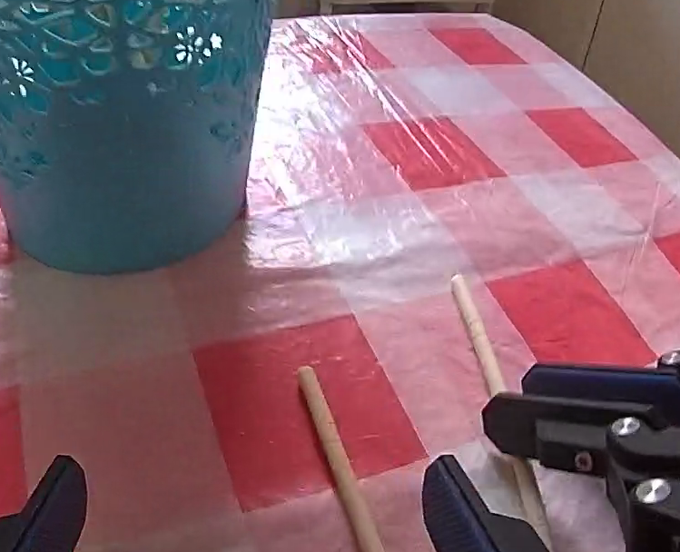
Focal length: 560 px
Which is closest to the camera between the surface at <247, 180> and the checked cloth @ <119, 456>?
Going with the checked cloth @ <119, 456>.
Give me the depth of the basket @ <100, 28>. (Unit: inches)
It's roughly 4.9 in from the lens.
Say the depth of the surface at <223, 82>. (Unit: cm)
16.0 cm, roughly.
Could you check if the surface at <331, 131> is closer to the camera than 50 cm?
yes
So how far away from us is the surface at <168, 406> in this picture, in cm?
It's about 16.0 cm away.
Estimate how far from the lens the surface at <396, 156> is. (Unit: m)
Close to 0.271 m.
